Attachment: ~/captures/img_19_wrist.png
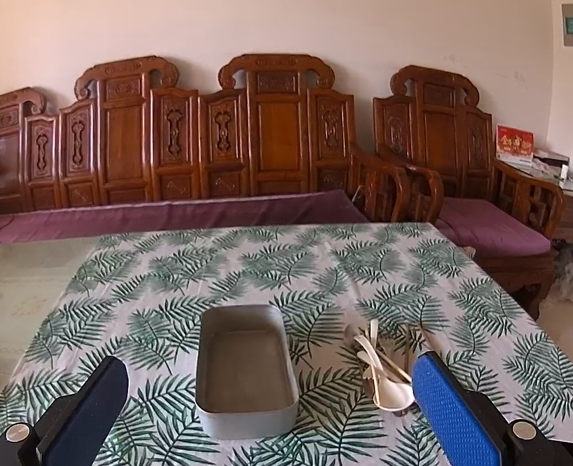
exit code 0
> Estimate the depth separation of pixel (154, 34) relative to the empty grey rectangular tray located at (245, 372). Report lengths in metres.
0.90
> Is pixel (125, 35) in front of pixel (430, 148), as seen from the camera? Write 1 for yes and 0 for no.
1
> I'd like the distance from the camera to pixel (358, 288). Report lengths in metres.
0.69
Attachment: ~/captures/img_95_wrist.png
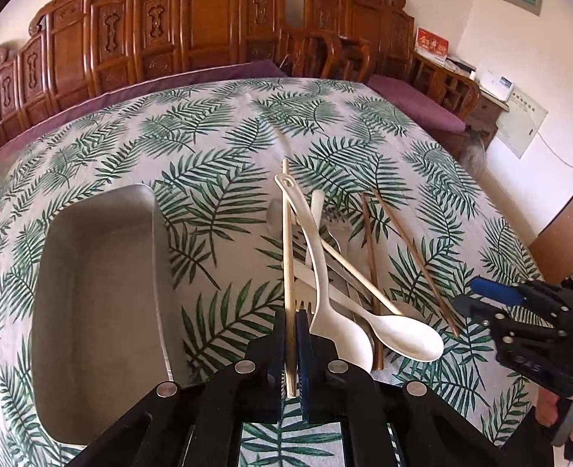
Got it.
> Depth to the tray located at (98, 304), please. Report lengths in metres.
0.18
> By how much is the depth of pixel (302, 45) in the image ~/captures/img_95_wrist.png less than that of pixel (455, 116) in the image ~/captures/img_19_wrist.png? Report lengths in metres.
0.83
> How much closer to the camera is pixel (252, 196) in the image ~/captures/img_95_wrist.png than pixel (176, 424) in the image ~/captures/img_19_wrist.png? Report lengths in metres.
0.10
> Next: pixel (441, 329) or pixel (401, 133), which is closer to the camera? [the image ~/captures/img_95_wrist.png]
pixel (441, 329)
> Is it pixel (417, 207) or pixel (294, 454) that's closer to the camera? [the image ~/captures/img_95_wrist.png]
pixel (294, 454)
